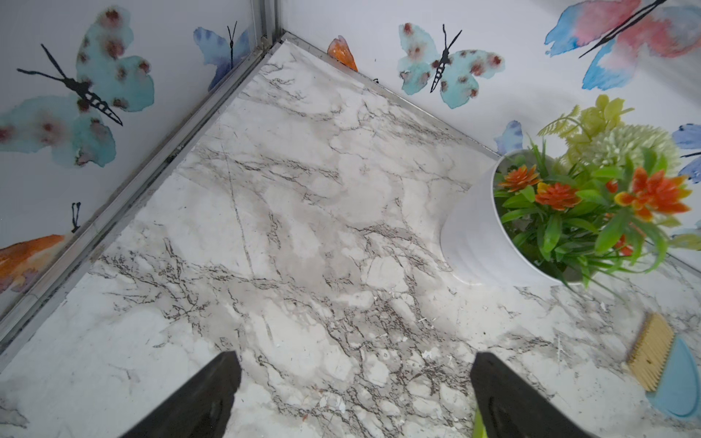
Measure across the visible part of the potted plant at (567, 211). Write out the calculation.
Real size ~ 12.3 cm
Edges: (524, 150), (612, 274)
Size in pixels = sqrt((612 - 524)**2 + (274 - 150)**2) = 152 px
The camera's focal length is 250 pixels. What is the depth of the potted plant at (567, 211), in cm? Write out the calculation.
Depth = focal length * real size / size in pixels = 250 * 12.3 / 152 = 20.2 cm
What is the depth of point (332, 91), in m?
0.37
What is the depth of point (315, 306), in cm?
26.6
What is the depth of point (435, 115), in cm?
42.1
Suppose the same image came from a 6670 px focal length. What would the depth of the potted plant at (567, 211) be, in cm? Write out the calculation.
Depth = focal length * real size / size in pixels = 6670 * 12.3 / 152 = 539.7 cm
